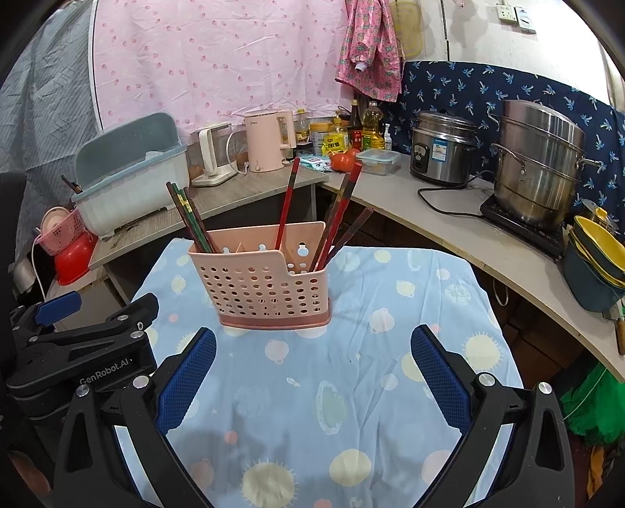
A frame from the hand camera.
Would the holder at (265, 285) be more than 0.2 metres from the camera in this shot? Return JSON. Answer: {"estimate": true}
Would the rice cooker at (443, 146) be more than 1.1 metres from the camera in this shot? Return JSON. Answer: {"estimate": false}
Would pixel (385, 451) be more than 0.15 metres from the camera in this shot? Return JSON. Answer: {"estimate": true}
